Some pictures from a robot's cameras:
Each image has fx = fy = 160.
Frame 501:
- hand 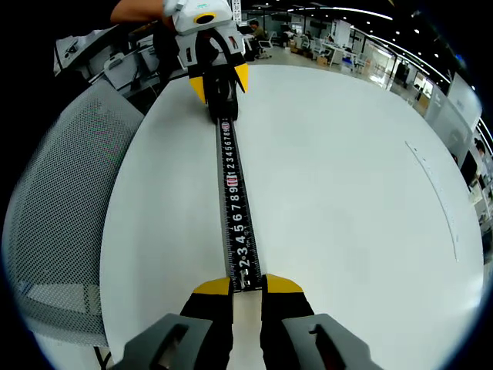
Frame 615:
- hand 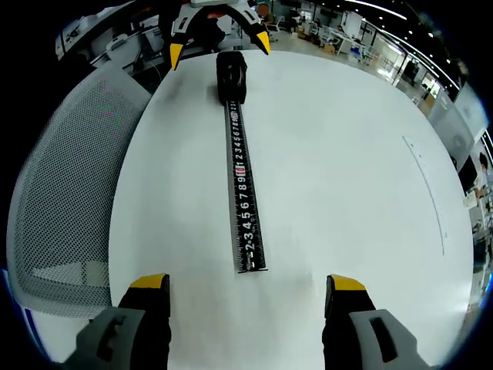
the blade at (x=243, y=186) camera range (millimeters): 170
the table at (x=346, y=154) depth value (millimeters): 194
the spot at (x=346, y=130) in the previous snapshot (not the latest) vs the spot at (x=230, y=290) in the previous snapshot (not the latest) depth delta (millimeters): 133
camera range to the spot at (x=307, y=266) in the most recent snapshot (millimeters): 142
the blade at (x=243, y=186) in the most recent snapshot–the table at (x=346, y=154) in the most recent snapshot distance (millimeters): 154
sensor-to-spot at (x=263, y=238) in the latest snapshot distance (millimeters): 153
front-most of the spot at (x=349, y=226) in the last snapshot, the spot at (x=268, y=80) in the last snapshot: spot at (x=349, y=226) in the last snapshot
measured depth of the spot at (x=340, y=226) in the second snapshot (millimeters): 156
